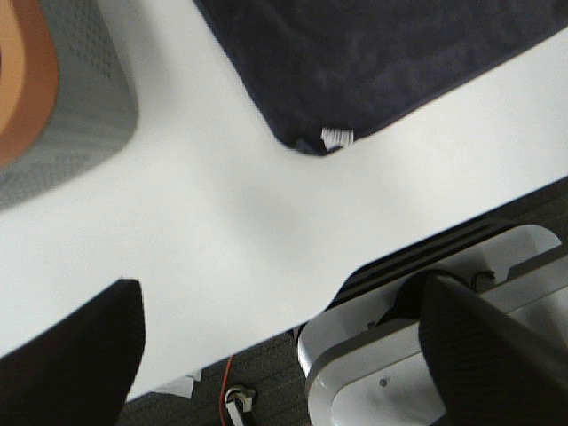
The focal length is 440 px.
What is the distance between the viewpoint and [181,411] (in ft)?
3.99

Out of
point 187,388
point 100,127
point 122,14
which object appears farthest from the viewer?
point 187,388

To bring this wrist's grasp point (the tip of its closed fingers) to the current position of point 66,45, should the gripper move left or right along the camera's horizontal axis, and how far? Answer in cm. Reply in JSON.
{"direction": "left", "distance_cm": 11.2}

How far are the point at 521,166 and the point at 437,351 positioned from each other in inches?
12.31

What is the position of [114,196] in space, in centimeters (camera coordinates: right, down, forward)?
(-13.8, 0.2, 36.0)

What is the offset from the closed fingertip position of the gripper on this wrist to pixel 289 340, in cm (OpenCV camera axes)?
(2.1, 37.4, 109.2)

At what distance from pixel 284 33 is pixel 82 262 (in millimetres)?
249

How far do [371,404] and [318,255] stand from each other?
297mm

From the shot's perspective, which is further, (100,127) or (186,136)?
(186,136)

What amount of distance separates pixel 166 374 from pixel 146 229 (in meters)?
0.12

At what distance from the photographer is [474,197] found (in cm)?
37.0

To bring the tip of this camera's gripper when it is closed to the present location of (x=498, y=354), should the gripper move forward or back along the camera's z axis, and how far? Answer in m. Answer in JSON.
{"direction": "back", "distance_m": 0.036}

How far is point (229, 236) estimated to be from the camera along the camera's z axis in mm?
364

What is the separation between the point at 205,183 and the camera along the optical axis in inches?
14.27

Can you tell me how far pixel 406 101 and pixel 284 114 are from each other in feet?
0.34

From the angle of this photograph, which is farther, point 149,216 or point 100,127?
point 149,216

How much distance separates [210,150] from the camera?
362mm

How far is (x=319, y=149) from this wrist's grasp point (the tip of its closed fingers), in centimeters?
24.3

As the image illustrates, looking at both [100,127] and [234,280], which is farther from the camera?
[234,280]

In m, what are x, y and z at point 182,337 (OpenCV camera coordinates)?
(-0.083, 0.119, 0.364)

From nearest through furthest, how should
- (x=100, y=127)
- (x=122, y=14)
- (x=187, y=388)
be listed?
(x=100, y=127), (x=122, y=14), (x=187, y=388)

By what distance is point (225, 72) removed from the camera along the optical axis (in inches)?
14.22

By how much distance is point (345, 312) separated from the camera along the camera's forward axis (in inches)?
30.52

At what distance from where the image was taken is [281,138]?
1.179 feet

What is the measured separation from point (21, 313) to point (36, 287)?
0.082 feet

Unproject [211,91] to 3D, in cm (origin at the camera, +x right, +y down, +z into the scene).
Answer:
(-5.8, -8.4, 36.1)

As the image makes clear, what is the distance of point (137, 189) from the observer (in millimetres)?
360
